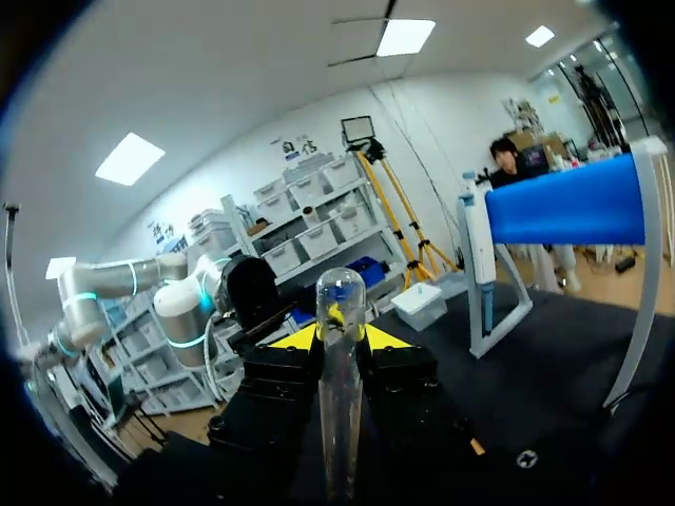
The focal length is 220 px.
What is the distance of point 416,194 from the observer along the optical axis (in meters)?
2.398

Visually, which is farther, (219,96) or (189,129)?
(189,129)

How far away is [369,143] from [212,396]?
3157mm

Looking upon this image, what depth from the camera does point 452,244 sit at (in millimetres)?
2450

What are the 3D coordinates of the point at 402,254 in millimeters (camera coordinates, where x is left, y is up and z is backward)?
(-632, -83, -2268)

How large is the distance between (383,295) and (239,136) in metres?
2.420

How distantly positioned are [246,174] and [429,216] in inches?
84.41

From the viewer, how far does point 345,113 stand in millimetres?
2324

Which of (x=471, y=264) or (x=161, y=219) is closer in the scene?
(x=471, y=264)

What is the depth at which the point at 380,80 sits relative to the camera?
2.312 metres

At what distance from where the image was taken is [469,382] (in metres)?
0.265

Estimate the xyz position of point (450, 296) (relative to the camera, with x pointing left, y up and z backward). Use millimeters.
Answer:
(-275, -127, -505)

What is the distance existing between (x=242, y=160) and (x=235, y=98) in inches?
31.07

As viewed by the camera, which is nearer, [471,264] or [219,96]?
[471,264]

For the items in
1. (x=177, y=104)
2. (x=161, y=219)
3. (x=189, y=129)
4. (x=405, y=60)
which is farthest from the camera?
(x=161, y=219)

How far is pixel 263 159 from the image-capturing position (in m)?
2.258

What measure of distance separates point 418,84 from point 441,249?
2.330 m

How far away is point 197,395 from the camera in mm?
1880

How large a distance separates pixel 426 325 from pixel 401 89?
3.062m

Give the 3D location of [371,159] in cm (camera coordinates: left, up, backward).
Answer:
(-29.4, 85.3, -205.7)

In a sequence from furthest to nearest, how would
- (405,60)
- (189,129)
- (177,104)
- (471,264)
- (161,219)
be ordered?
(161,219) > (405,60) > (189,129) > (177,104) > (471,264)

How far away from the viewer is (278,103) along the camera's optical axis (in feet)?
6.599

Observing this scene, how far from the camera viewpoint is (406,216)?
7.650 feet
